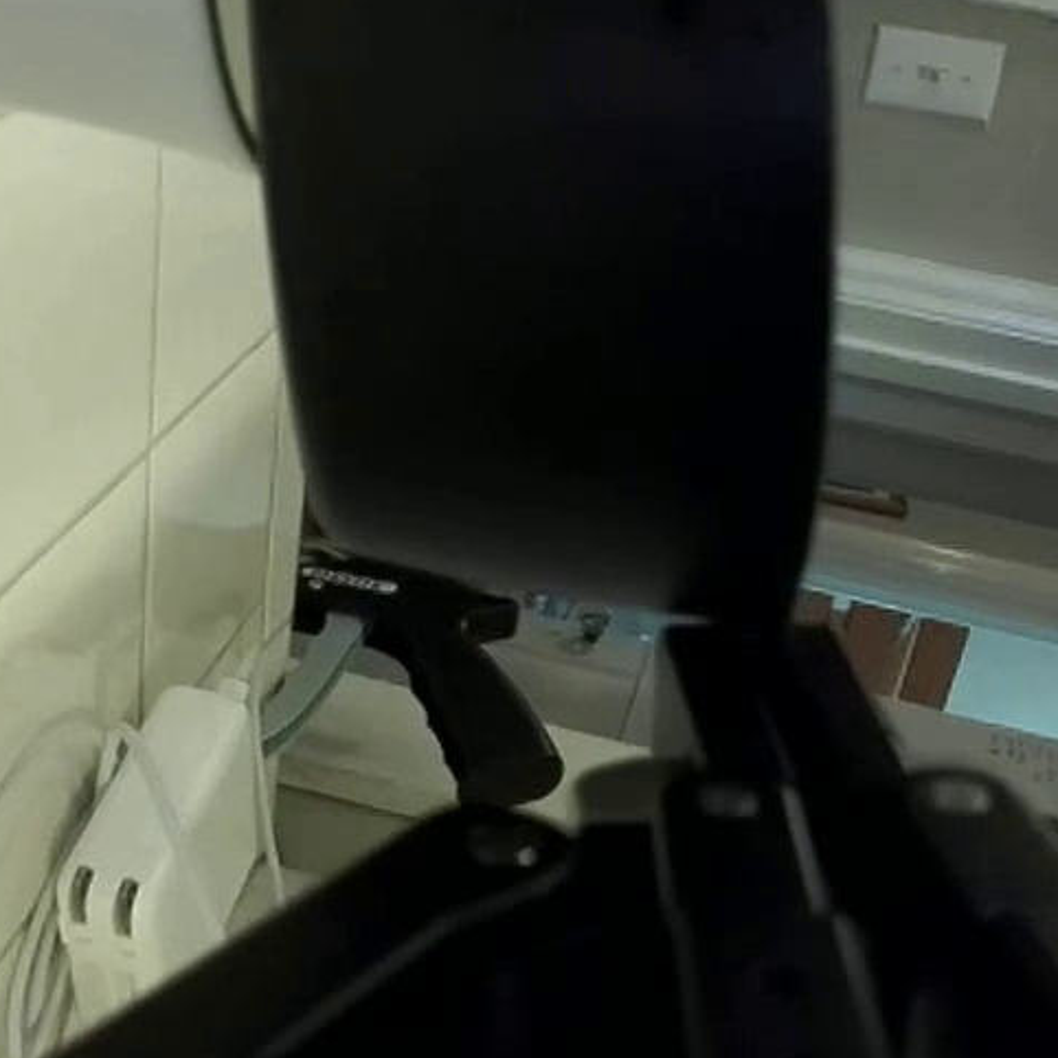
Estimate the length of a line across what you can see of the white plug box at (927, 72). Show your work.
True span ≈ 11.4 cm
Endpoints: (872, 62), (999, 85)
Apparent span = √((999 − 872)² + (85 − 62)²) = 129 px
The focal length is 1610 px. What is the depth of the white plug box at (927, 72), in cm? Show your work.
Distance = focal length × true span / apparent span = 1610 × 11.4 / 129 = 142.3 cm
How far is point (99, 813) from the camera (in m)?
0.466
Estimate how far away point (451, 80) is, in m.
0.119
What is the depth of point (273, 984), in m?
0.104
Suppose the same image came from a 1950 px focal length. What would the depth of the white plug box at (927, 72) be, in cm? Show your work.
Distance = focal length × true span / apparent span = 1950 × 11.4 / 129 = 172.3 cm
